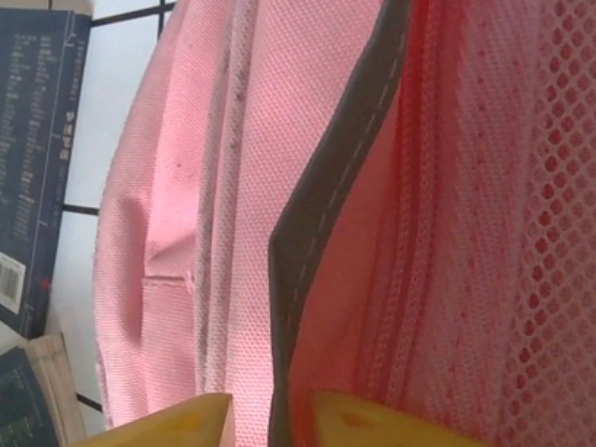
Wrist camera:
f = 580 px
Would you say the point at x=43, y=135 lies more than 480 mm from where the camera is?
No.
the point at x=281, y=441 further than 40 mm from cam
Yes.
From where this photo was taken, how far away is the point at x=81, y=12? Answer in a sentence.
The distance between the lens and the point at x=81, y=12 is 304 mm.
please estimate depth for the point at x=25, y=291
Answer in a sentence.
The range from the camera to the point at x=25, y=291 is 319 mm.
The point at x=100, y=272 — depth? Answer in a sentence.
The range from the camera to the point at x=100, y=272 is 165 mm.
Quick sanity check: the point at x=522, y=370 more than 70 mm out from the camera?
Yes.
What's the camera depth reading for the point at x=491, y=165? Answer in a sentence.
The point at x=491, y=165 has a depth from the camera of 99 mm.
